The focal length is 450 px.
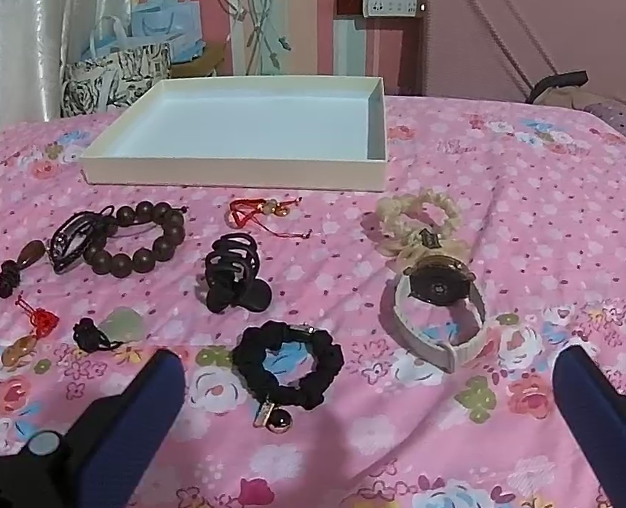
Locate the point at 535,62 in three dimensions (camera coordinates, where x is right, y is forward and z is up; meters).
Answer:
(0.586, 1.012, 0.507)

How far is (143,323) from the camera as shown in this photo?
0.977 feet

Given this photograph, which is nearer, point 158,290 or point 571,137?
point 158,290

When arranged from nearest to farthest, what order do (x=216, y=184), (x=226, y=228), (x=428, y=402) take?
(x=428, y=402)
(x=226, y=228)
(x=216, y=184)

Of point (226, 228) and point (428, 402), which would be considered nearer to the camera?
point (428, 402)

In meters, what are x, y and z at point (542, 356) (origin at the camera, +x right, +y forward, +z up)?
(0.147, 0.260, -0.070)

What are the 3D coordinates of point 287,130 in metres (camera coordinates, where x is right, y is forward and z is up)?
(-0.032, 0.528, 0.148)

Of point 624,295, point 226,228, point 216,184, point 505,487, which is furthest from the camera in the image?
point 216,184

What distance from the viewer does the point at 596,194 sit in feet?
1.29

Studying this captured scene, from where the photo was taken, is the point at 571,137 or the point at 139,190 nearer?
the point at 139,190

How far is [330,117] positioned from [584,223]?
1.100 feet

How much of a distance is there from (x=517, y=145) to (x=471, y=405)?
34.3 cm

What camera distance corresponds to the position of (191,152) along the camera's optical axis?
0.50m

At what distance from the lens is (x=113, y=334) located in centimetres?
28.7

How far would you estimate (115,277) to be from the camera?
1.114 feet

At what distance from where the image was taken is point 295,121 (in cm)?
54.8

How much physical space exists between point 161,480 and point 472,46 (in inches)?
44.58

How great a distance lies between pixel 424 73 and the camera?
1.07 metres

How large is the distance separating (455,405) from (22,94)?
2.655 ft

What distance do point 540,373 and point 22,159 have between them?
619mm

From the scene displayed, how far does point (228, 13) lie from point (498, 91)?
2.520ft

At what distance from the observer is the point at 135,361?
0.899 ft

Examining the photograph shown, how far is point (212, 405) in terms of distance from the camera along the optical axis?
25.0 centimetres
